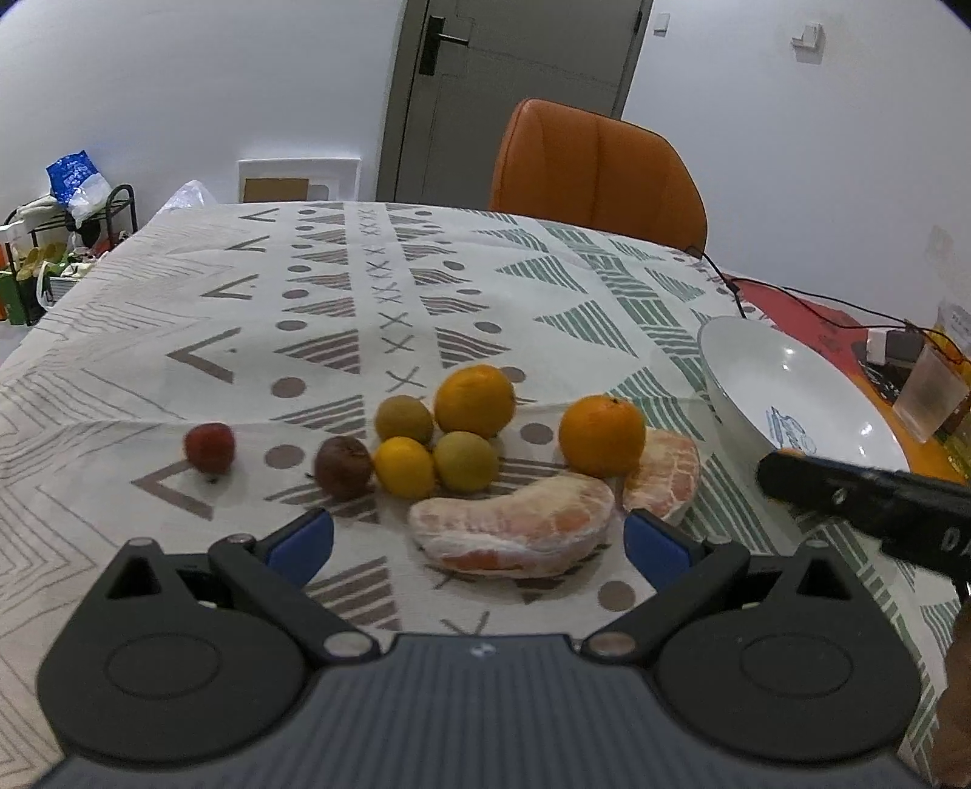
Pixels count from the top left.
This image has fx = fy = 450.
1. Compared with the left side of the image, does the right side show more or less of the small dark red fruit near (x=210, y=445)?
less
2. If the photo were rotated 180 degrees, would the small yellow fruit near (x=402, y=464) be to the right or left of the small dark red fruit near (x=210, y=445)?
left
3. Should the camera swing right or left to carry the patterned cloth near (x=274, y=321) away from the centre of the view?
right
